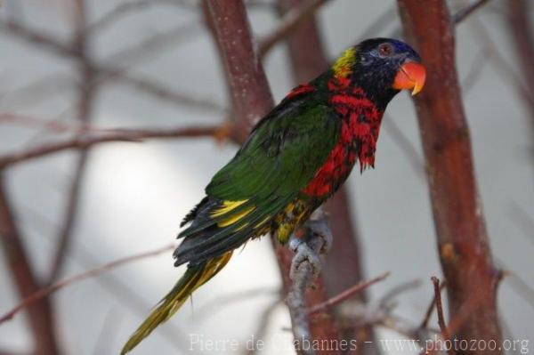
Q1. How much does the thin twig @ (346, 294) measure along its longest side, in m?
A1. close to 0.050 metres

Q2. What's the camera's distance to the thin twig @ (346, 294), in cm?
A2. Roughly 65.6 centimetres from the viewpoint.

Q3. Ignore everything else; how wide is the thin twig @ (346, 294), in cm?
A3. About 0.5 centimetres, judging by the image.

